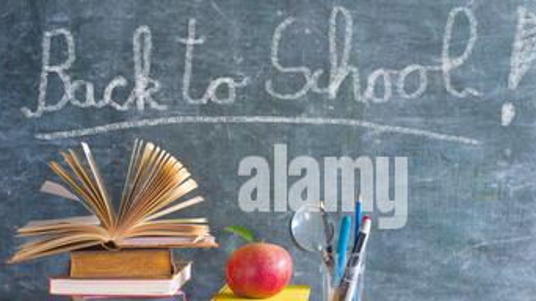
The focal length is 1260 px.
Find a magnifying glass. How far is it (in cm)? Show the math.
Location: (315, 234)
Edge pixels: (303, 206), (329, 295)
Apparent size = √((329 − 303)² + (295 − 206)²) = 93 px
Actual size ≈ 11.8 cm
Depth = focal length × actual size / apparent size = 1260 × 11.8 / 93 = 159.9 cm
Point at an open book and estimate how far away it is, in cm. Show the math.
Location: (132, 212)
Edge pixels: (18, 231), (201, 196)
Apparent size = √((201 − 18)² + (231 − 196)²) = 186 px
Actual size ≈ 21.7 cm
Depth = focal length × actual size / apparent size = 1260 × 21.7 / 186 = 147.0 cm
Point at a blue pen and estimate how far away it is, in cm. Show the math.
Location: (342, 248)
Edge pixels: (336, 286), (347, 217)
Apparent size = √((347 − 336)² + (286 − 217)²) = 70 px
Actual size ≈ 8.6 cm
Depth = focal length × actual size / apparent size = 1260 × 8.6 / 70 = 154.8 cm
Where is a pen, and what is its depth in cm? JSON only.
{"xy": [351, 271], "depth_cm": 154.4}
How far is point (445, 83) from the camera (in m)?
1.664
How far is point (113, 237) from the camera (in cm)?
144.8
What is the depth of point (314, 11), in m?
1.652
